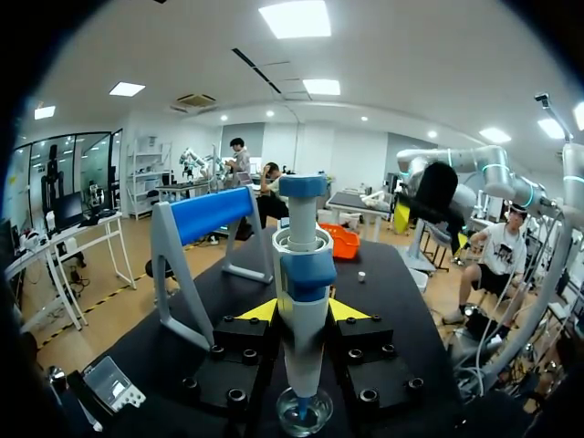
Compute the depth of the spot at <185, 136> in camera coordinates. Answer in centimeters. Close to 437.9 cm.
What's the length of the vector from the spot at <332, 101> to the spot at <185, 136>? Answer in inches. roughly 161.5 in
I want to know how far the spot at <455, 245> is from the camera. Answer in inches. It's 8.2 in away.
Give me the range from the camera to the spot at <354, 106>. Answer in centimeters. Around 328.1 cm.
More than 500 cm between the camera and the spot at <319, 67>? nope
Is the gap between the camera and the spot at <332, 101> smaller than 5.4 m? yep
